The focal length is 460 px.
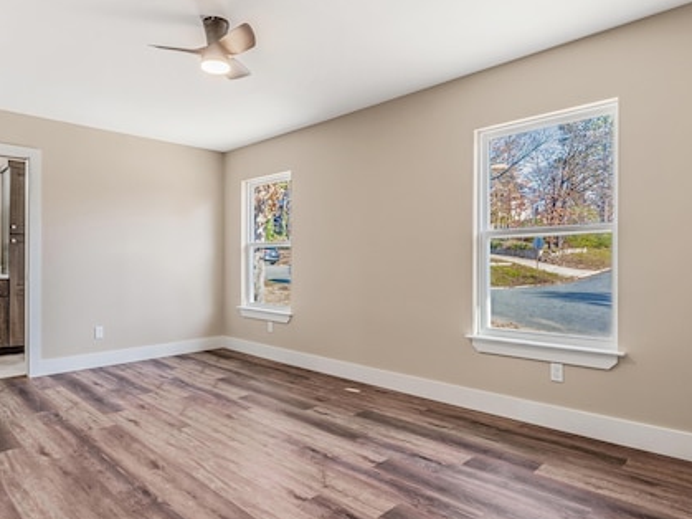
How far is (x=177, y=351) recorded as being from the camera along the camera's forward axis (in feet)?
17.6

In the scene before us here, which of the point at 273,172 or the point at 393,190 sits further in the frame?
the point at 273,172

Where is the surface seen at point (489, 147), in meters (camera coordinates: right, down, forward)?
(1.08, -0.85, 3.65)

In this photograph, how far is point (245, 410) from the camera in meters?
3.44

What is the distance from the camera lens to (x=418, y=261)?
3.95 metres

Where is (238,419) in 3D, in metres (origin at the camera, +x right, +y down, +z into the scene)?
(-0.79, 1.16, 3.26)

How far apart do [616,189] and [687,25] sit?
3.10ft

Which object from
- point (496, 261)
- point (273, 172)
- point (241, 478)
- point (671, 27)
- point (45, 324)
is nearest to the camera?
point (241, 478)

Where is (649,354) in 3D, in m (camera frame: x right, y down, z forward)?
(1.77, 0.56, 2.91)

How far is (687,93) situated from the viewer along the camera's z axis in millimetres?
2804

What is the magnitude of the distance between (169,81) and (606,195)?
127 inches

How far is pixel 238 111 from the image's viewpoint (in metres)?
4.28

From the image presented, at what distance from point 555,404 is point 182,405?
8.86ft

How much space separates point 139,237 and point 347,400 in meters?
3.05

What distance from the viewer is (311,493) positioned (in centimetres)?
226

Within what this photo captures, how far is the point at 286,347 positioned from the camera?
5080mm

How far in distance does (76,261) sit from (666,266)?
16.2ft

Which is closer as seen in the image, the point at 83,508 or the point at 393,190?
the point at 83,508

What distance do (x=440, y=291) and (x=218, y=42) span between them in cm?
244

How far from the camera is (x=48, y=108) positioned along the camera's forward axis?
402 cm

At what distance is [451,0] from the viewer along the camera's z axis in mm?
2613

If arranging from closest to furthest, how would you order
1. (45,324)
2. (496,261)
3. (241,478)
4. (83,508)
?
(83,508), (241,478), (496,261), (45,324)

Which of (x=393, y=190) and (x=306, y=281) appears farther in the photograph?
(x=306, y=281)
